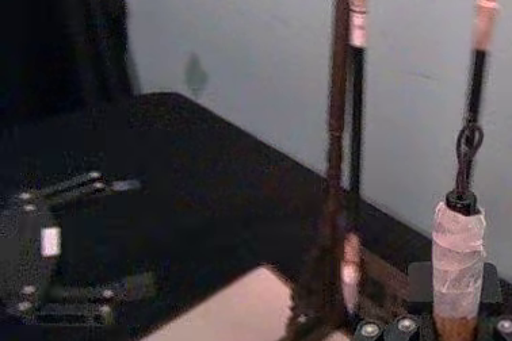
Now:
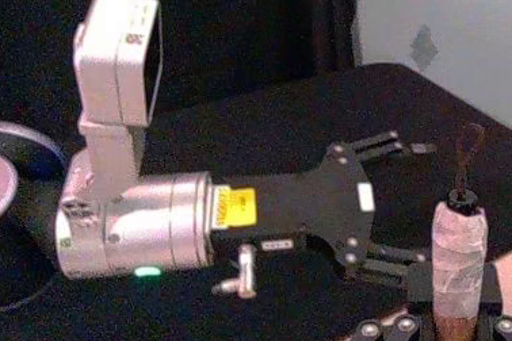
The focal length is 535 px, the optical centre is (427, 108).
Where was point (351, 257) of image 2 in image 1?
[25, 305]
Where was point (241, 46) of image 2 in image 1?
out of view
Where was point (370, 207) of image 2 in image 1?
[54, 251]
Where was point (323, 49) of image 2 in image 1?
[91, 81]
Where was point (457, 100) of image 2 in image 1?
[229, 126]
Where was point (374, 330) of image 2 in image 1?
on the gripper
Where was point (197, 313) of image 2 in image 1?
out of view
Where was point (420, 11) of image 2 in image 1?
[187, 39]
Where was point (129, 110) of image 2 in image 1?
out of view
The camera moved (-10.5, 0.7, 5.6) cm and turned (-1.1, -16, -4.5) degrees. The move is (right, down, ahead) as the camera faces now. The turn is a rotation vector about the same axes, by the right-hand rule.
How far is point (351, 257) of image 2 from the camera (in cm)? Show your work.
In image 1: (25, 305)
Lens distortion: too large to triangulate
Depth by eye ≈ 30.7 cm
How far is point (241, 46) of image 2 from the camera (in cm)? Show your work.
In image 1: out of view, so can't triangulate
Depth by eye ≈ 84.2 cm
